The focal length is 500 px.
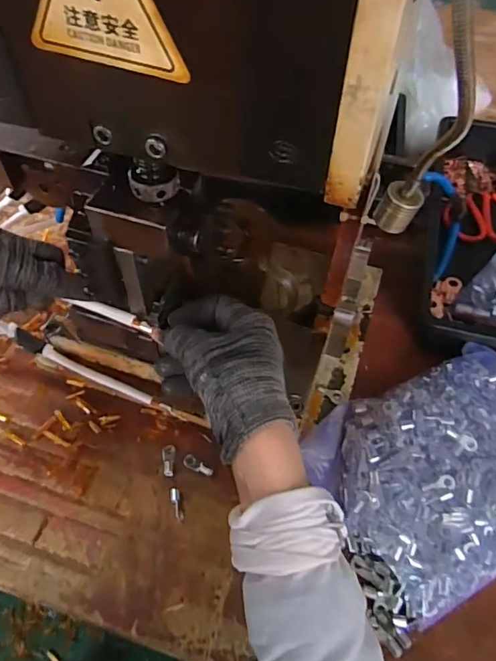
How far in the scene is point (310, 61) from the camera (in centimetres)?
19.6

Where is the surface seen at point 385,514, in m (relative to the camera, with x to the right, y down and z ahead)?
(0.109, 0.147, 0.413)

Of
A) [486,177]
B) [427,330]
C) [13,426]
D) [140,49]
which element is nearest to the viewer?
[140,49]

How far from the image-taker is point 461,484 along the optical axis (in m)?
0.42

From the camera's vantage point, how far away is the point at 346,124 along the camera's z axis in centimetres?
20.9

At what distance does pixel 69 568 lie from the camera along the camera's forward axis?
405 mm

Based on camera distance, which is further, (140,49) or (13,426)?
(13,426)

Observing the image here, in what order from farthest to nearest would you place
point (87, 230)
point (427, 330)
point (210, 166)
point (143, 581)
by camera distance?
point (427, 330) → point (143, 581) → point (87, 230) → point (210, 166)

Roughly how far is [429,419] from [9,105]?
0.40 m

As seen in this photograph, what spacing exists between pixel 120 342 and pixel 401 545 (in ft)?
0.91

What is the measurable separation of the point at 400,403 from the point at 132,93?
0.35m

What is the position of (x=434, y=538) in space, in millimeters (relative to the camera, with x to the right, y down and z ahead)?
(145, 162, 405)

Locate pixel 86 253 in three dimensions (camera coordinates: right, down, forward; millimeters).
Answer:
(-105, -51, 318)

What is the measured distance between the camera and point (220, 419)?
11.99 inches

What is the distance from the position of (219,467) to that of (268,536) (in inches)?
7.37

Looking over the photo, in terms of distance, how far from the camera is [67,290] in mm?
358

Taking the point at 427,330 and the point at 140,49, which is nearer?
the point at 140,49

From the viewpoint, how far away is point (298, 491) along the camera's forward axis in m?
0.27

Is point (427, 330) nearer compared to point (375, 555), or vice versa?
point (375, 555)

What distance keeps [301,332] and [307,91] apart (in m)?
0.26

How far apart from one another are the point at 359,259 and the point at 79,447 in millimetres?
333

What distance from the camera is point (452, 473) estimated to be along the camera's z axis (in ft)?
1.39

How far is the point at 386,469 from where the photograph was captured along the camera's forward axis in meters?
0.43
